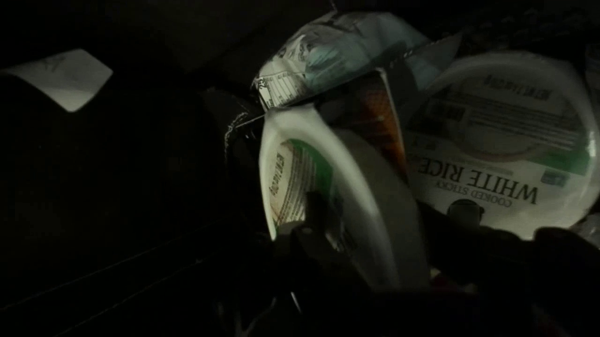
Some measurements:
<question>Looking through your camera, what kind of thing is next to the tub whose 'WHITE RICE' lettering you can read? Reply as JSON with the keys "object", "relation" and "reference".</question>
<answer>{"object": "another white tub", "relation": "next to", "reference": "tub labelled WHITE RICE"}</answer>
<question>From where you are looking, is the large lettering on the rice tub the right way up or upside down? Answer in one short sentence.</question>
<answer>The lettering appears upside down.</answer>
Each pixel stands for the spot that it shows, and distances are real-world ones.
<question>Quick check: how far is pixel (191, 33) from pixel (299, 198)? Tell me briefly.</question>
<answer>I'd say 10.6 cm.</answer>
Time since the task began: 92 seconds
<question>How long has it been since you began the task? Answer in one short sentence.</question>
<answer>It has been 92 seconds since the task began.</answer>
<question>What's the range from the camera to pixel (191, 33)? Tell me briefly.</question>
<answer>Close to 18.5 cm.</answer>
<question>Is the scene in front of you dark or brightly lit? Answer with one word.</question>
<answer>Dark</answer>
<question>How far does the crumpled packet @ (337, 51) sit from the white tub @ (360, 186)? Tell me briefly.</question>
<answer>It comes to 8.9 cm.</answer>
